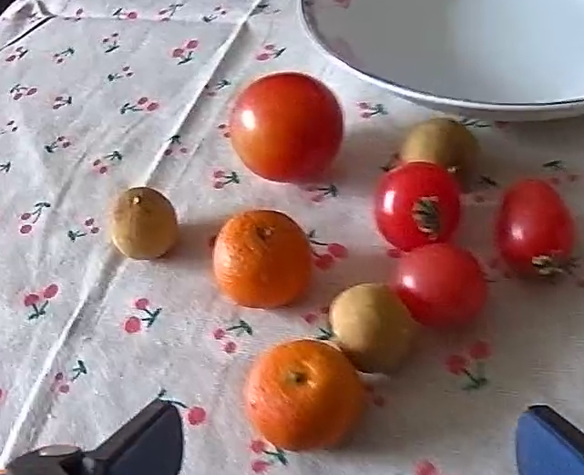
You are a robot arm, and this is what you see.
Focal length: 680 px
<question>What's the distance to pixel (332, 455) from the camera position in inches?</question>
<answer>7.6</answer>
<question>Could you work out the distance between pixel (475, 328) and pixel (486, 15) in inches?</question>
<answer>6.8</answer>
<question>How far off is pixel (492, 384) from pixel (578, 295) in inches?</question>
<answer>1.7</answer>
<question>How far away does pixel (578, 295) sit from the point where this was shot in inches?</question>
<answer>8.2</answer>
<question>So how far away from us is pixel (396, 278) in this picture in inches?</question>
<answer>8.1</answer>
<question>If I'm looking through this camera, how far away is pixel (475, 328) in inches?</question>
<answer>8.2</answer>
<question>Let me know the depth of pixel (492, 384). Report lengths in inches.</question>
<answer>7.7</answer>
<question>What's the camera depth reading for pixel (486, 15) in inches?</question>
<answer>12.2</answer>
